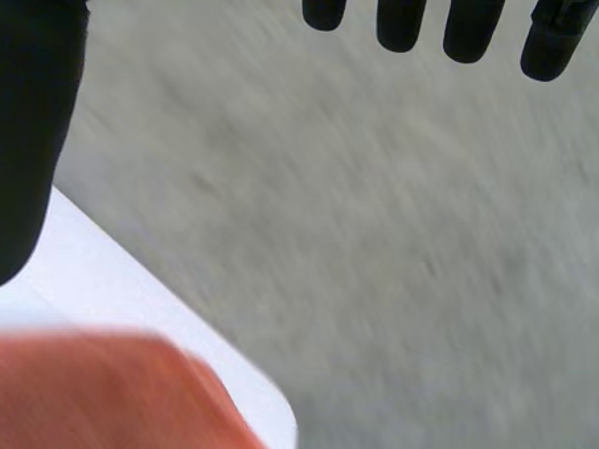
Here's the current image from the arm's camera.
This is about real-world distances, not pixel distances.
The vector from the spot at pixel 597,157 to the spot at pixel 362,284 has a length of 267 mm.
The spot at pixel 597,157 lies at roughly 519 mm from the camera.
Measured from the camera, the spot at pixel 389,246 is 543 mm away.
In camera coordinates, the spot at pixel 275,252 has a depth of 548 mm.
The segment joining the spot at pixel 389,246 and the spot at pixel 175,144 has a length of 244 mm.
